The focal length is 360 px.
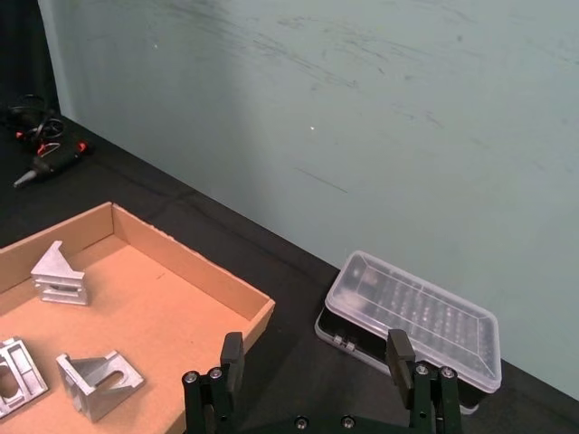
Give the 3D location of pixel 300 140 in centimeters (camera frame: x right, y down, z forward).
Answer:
(2.3, -14.7, 67.6)

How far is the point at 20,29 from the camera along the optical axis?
0.782 metres

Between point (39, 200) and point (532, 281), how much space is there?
705 millimetres

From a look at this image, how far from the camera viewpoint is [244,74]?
2.221 ft

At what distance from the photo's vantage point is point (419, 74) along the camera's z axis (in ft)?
1.731

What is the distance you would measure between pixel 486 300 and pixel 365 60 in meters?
0.461

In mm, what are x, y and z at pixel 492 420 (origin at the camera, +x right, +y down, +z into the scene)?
(178, 178, 309)

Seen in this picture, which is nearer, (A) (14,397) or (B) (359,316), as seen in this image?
(A) (14,397)

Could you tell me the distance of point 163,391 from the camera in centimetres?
26.1

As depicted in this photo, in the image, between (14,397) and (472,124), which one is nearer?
(14,397)

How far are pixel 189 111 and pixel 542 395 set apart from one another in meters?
0.761

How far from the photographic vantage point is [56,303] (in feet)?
0.982

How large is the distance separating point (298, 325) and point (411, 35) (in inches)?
17.25

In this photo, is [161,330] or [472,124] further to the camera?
[472,124]

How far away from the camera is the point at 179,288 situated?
34.3 centimetres

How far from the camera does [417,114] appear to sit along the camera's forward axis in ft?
1.810

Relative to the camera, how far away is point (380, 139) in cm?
59.9

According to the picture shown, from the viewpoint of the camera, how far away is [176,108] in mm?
801

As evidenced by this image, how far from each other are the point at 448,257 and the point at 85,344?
1.847ft

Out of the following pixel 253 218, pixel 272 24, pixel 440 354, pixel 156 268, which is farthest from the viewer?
pixel 253 218

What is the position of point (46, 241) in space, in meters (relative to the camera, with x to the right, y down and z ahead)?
(-0.212, 0.021, 0.310)

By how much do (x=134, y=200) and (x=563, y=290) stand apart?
64.3 centimetres

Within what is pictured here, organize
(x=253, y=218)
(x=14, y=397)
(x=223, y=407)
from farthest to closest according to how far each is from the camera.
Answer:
(x=253, y=218) > (x=14, y=397) > (x=223, y=407)
